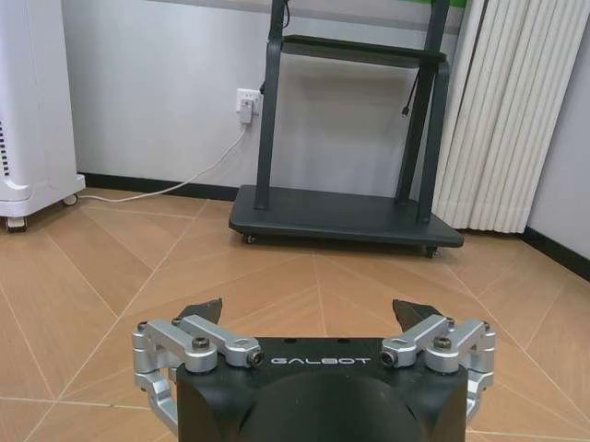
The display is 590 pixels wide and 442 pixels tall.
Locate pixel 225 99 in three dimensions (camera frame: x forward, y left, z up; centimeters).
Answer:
(133.8, 24.4, 45.9)

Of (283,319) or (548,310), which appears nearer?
(283,319)

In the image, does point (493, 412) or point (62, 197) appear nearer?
point (493, 412)

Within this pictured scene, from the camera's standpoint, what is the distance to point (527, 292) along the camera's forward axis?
96.9 centimetres

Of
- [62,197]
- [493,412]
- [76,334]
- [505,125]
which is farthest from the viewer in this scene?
[505,125]

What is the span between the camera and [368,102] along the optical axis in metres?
1.34

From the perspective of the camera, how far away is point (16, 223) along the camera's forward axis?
955mm

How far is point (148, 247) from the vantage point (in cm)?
98.6

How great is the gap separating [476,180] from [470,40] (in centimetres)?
46.7

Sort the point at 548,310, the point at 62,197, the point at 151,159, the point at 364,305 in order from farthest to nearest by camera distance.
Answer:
the point at 151,159 → the point at 62,197 → the point at 548,310 → the point at 364,305

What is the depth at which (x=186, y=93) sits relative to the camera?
4.362ft

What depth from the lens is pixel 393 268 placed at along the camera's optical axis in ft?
3.33

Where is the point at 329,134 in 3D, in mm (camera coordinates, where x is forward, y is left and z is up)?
(1380, -147, 338)

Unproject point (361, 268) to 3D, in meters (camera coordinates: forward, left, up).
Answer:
(0.995, -0.195, -0.125)

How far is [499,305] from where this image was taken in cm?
88.5

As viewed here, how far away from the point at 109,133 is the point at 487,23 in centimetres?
136.9

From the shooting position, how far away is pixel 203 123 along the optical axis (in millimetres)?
1366

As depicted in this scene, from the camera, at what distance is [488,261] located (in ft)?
3.75

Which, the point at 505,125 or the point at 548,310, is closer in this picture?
the point at 548,310

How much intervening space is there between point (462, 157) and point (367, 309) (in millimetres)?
754

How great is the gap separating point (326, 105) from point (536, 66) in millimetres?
694

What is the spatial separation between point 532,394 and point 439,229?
0.57 meters

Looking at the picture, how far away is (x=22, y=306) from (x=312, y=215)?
0.74m
